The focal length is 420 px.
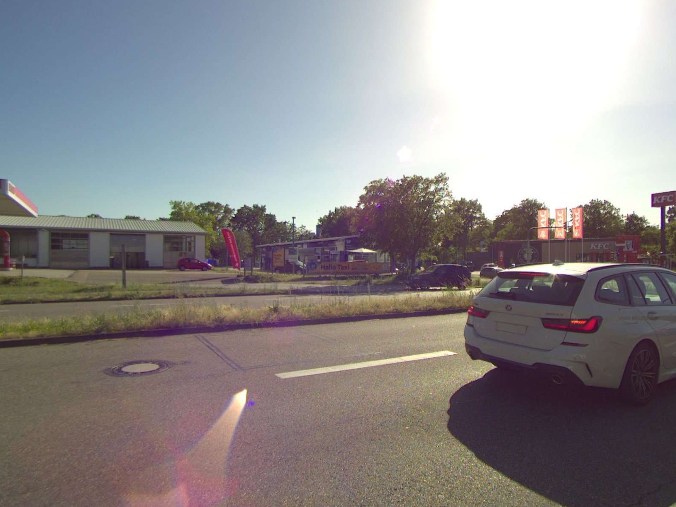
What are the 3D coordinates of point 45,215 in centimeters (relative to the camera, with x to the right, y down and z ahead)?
(-3719, -466, 5344)

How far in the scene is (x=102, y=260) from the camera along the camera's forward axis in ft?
165

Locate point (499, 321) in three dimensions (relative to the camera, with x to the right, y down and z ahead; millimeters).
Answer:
(1913, 775, 4923)

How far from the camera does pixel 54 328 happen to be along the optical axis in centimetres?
734

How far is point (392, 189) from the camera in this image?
118 ft

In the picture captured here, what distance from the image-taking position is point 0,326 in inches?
286

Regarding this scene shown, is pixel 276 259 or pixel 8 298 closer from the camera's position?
pixel 8 298

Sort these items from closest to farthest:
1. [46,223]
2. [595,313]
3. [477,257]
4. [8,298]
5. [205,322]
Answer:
[595,313] → [205,322] → [8,298] → [46,223] → [477,257]

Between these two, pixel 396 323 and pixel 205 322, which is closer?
pixel 205 322

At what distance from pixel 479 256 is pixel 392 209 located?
51784mm

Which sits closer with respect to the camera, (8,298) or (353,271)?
(8,298)

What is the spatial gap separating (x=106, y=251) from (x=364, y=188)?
34386 mm

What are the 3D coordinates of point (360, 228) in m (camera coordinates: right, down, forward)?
(1.80, -1.87, 33.09)

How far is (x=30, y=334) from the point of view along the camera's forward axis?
6.93m

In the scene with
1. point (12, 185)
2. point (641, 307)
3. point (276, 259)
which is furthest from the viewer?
point (276, 259)

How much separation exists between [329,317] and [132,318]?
13.6 feet

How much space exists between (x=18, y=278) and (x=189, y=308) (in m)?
22.0

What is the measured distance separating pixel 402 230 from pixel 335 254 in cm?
1464

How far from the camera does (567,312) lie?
4154 millimetres

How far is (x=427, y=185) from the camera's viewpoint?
32.8 metres

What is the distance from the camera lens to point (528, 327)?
4414mm

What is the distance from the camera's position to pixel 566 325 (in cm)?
419

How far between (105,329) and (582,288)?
744 cm
